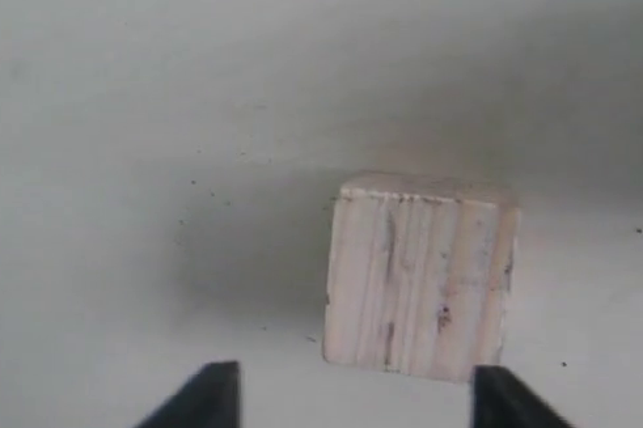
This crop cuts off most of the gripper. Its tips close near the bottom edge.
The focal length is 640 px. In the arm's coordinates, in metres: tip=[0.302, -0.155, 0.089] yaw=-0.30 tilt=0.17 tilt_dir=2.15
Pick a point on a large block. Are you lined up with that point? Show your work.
Large block: at (423, 246)
Going straight down, the gripper lands at: (388, 306)
Gap right in the picture: about 0.008 m
Gap up in the picture: about 0.017 m
Picture right, in the arm's axes = (cos(yaw), sin(yaw)) = (cos(-0.30), sin(-0.30)) = (0.955, -0.296)
Picture up, in the arm's axes = (-sin(yaw), cos(yaw)) = (0.296, 0.955)
Move = gap right * picture right + gap up * picture up = 0.008 * (0.955, -0.296) + 0.017 * (0.296, 0.955) = (0.013, 0.014) m
Target = tip + move = (0.302, -0.155) + (0.013, 0.014) = (0.315, -0.141) m
Distance to move = sqrt(0.013^2 + 0.014^2) = 0.019 m
Lined up (within 0.02 m)? 0.019 < 0.02, so yes
